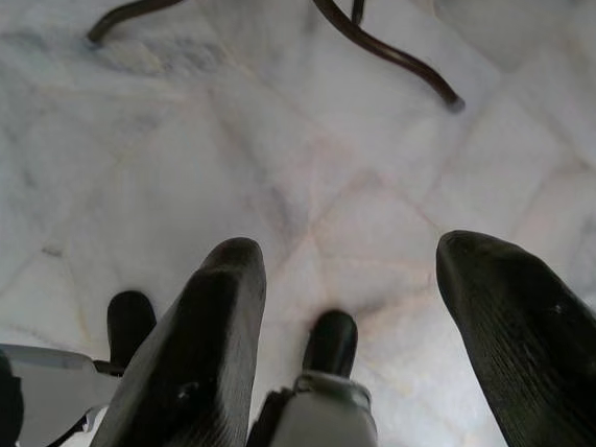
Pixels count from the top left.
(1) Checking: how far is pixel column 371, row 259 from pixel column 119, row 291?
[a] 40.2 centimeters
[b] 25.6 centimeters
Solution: a
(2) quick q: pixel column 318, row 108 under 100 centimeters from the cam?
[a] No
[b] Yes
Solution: b
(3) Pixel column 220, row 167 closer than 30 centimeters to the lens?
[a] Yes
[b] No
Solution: b
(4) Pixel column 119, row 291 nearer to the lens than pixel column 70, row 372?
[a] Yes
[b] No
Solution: b
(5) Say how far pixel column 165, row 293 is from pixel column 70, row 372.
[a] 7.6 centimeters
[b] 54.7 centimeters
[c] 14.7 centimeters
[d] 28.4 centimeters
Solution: d
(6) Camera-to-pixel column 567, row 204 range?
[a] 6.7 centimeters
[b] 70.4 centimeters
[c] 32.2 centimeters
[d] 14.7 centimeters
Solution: b
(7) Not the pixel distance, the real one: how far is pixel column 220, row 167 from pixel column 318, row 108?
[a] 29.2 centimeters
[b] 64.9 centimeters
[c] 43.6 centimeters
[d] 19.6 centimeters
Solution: d
